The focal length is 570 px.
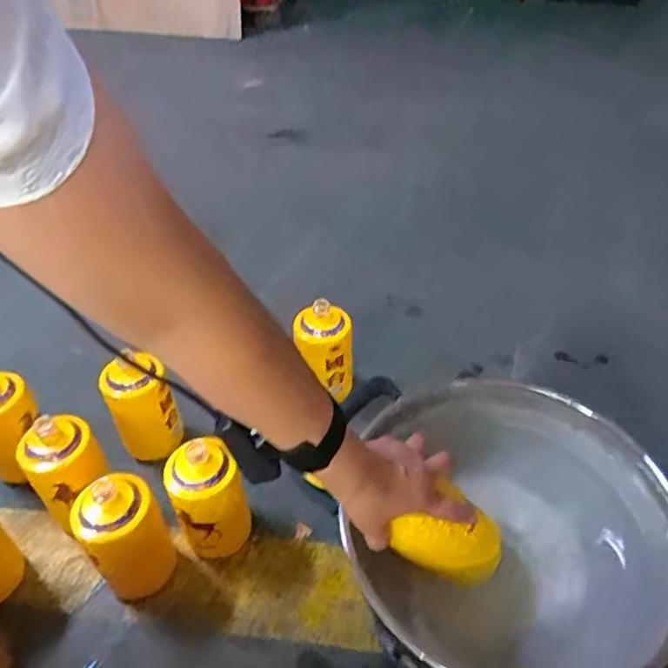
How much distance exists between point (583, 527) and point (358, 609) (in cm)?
28.7

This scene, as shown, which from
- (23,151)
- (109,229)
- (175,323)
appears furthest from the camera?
(175,323)

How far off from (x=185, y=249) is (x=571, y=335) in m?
0.812

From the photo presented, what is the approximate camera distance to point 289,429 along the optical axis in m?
0.408

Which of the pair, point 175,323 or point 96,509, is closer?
point 175,323

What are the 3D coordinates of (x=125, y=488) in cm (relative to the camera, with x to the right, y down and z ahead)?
(-23.6, 17.5, 64.6)

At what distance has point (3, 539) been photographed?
70.5 centimetres

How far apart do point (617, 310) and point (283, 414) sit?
2.147ft

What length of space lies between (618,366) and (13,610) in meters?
0.958

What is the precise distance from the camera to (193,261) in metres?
0.303

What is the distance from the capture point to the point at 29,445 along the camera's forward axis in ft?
2.317

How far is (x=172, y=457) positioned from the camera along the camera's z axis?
0.695m

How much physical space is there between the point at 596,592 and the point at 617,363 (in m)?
0.465

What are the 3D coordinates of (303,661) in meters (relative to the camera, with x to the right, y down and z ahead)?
(-0.036, 0.383, 0.669)

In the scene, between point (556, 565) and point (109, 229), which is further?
point (556, 565)

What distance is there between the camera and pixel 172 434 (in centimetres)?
85.5

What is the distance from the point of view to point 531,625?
23.98 inches

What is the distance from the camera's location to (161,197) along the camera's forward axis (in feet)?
0.964

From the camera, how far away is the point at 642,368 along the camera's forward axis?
94.2 cm

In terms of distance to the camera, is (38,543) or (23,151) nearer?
(23,151)

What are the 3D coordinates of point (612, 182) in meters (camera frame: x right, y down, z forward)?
(0.276, -0.150, 0.566)

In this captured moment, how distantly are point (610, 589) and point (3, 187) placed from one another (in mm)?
646

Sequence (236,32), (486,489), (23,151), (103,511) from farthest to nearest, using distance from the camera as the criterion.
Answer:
(236,32), (486,489), (103,511), (23,151)
